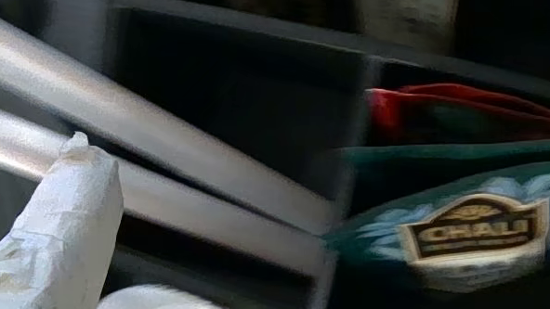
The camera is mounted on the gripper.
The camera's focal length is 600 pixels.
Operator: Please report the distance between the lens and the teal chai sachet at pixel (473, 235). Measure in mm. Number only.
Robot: 158
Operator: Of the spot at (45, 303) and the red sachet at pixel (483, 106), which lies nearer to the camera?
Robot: spot at (45, 303)
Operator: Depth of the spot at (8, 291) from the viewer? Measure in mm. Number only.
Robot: 83
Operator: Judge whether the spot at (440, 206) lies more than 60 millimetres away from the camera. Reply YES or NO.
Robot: YES.
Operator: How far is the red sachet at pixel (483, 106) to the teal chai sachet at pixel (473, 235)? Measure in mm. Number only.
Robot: 36
